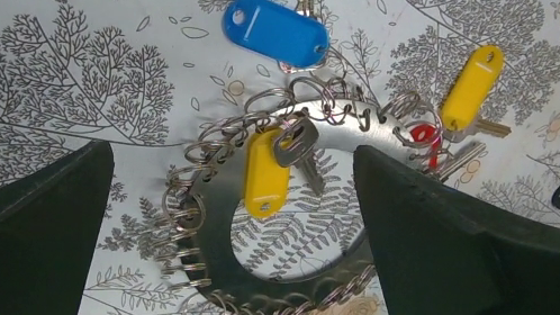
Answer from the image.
With x counting up from the image's left edge, would assigning the yellow key @ <482, 69>'s x to the blue key @ <262, 26> by mistake give an x that is too large or too small? Answer in JSON.
=> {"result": "too large"}
From the camera's view, can you rule out the yellow key @ <482, 69> being to the left of the blue key @ <262, 26>? Answer in JSON.
=> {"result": "yes"}
